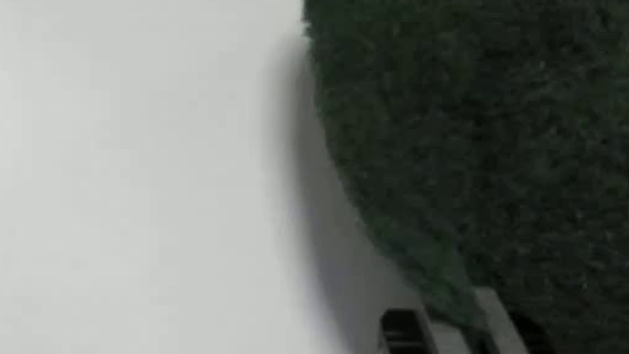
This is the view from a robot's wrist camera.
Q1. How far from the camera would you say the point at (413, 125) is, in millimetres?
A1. 170 millimetres from the camera.

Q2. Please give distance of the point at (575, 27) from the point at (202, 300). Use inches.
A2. Straight line: 3.7 inches.

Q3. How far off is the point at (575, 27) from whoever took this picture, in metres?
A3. 0.167 metres or so.

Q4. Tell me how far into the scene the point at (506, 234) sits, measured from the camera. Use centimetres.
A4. Roughly 17.1 centimetres from the viewpoint.

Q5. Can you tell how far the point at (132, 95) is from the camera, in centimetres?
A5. Depth: 17.4 centimetres.

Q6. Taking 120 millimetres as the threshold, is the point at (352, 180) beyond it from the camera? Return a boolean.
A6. true

